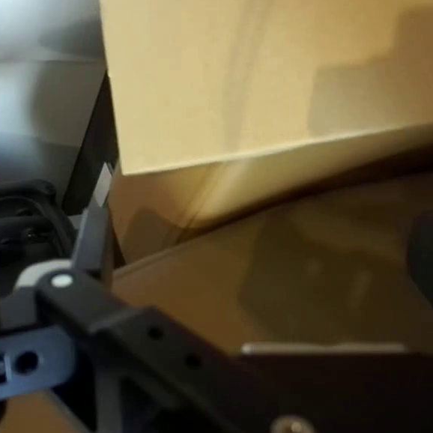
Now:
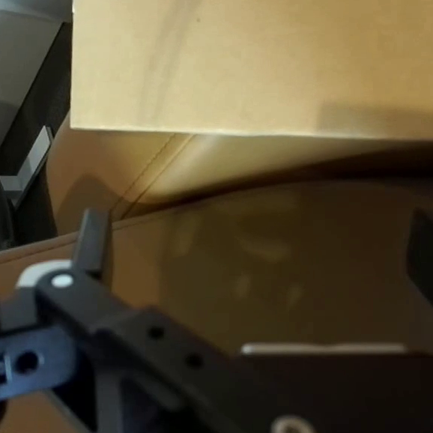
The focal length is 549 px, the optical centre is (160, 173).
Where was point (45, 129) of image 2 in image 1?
[106, 165]
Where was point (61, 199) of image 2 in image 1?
[123, 232]
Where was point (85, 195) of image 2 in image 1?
[142, 227]
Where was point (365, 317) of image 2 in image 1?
[406, 306]
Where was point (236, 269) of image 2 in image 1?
[281, 276]
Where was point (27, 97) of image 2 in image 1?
[85, 137]
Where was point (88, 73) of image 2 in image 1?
[129, 122]
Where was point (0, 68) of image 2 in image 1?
[56, 114]
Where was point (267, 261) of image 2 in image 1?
[308, 266]
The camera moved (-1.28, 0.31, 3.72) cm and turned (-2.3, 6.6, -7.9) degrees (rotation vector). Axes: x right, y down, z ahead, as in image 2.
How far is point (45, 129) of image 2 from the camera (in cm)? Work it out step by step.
In image 1: (106, 165)
Lens distortion: small
Without the rotation = (106, 165) rotated by (2.3, -6.6, 7.9) degrees = (44, 131)
Parallax in y = 131 - 129 = 2 px, too small to triangulate
Depth by eye: about 192.9 cm
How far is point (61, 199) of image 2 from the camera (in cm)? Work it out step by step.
In image 1: (123, 232)
Lens distortion: small
Without the rotation = (123, 232) rotated by (2.3, -6.6, 7.9) degrees = (53, 200)
Parallax in x = 53 - 61 = -8 px, too small to triangulate
Depth by eye: about 35.3 cm
